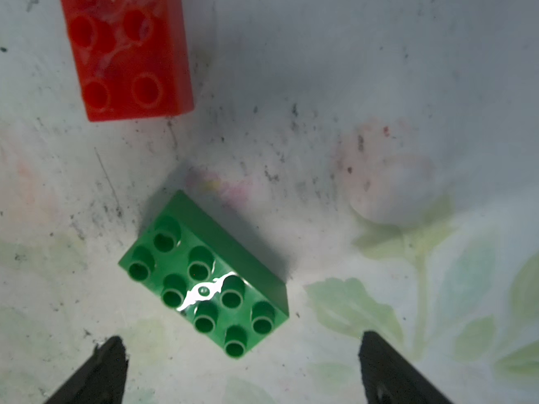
If this photo were rotated 90 degrees counterclockwise, would the red brick located at [123, 30] end up above or below the dark green brick located at [205, 277]? -> Below.
If the dark green brick located at [205, 277] were spun around to face directly toward the red brick located at [123, 30], which side of the picture would it be facing, right or left? -> Left.
Scanning this photo from top to bottom, which do you reach first, the red brick located at [123, 30] or the dark green brick located at [205, 277]? -> The red brick.
